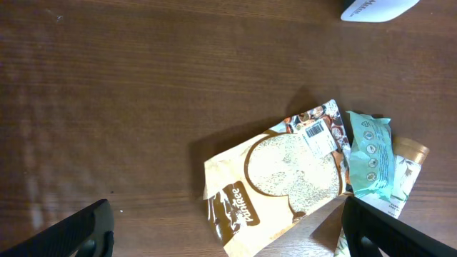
The lateral shift required before the jaws line up with the barcode label located at (313, 130) is 120 mm to the right.
The gripper's remaining advance to be level with the barcode label located at (313, 130) is 227 mm.
